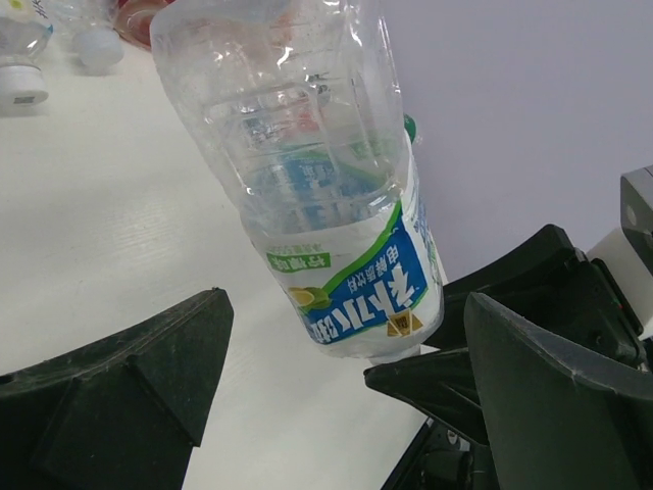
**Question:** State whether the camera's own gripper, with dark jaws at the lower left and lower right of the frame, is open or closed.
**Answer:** The gripper is open.

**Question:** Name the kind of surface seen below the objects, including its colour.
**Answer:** A white tabletop

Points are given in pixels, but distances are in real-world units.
**Question:** Could you work out the distance between the point at (523, 185) and the point at (438, 121)?
**Answer:** Roughly 173 mm

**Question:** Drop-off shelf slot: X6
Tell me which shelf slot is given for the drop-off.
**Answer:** The drop-off shelf slot is X6.

**Question:** Distance of the bottle near (330, 195) from camera < 300 mm?
**Answer:** Yep

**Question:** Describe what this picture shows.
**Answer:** A black robotic gripper on the right holds a clear plastic bottle with a blue, white and green label upside down by its cap end, above a white table with more bottles at the top left.

**Question:** Please compute the straight-line distance between the bottle near (330, 195) and the point at (287, 308).
**Answer:** Roughly 351 mm

